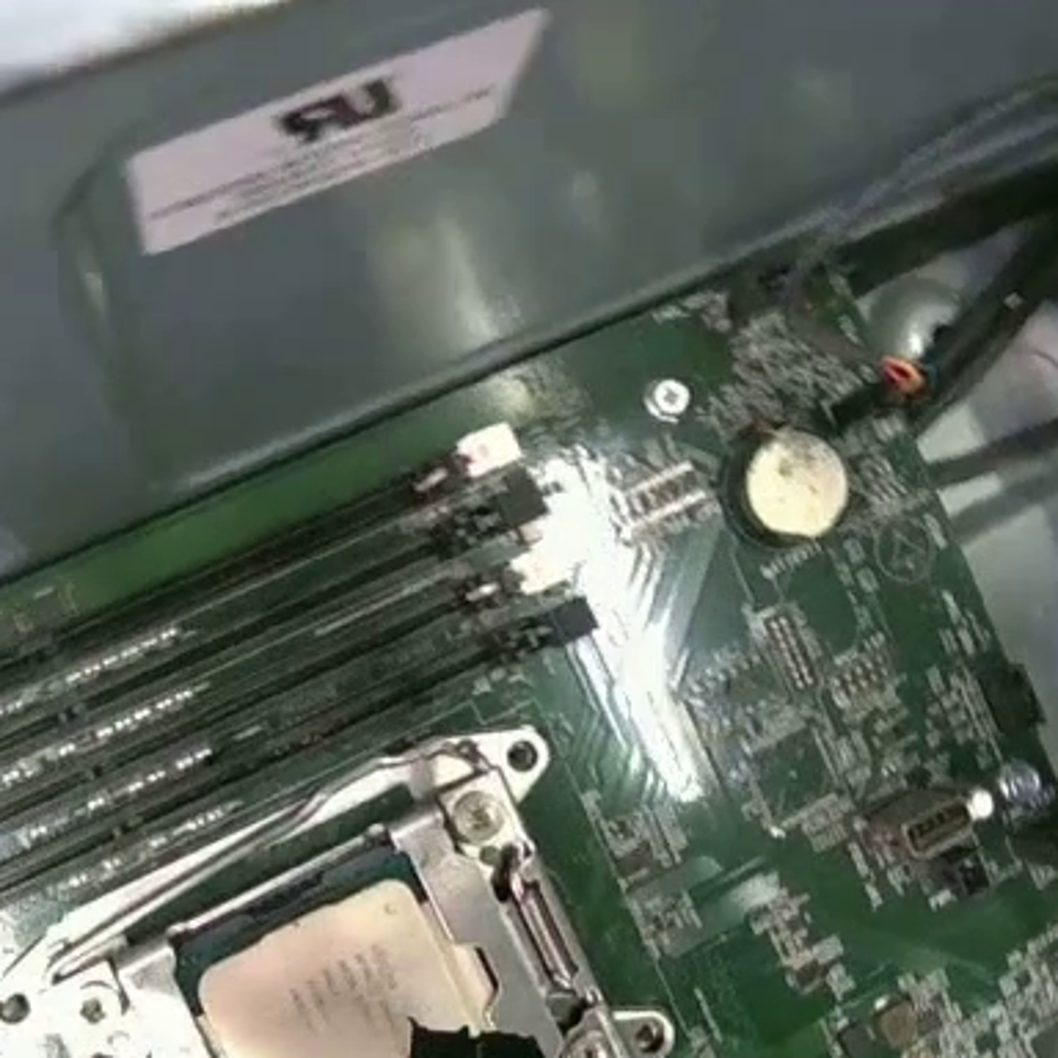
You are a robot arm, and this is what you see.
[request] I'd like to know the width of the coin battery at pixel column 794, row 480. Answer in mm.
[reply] 23 mm
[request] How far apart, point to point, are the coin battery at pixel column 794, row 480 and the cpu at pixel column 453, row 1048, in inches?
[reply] 4.6 in
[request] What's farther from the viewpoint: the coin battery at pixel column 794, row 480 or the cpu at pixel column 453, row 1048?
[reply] The coin battery
